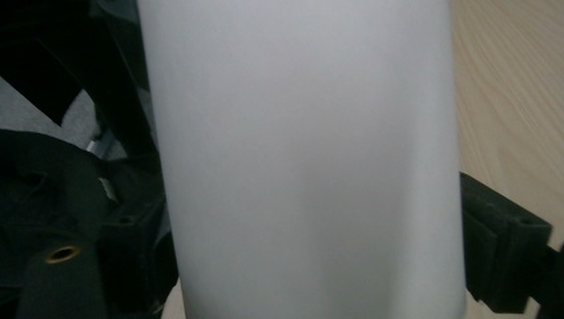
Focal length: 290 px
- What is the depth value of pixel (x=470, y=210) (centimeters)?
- 7.4 centimeters
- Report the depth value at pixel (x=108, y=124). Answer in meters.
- 0.457 meters
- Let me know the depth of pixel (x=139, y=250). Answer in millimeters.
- 64 millimeters
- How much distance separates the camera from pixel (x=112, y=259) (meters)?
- 0.064 meters
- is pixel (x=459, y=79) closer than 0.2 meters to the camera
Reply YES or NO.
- NO
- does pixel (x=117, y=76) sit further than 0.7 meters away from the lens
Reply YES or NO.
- NO
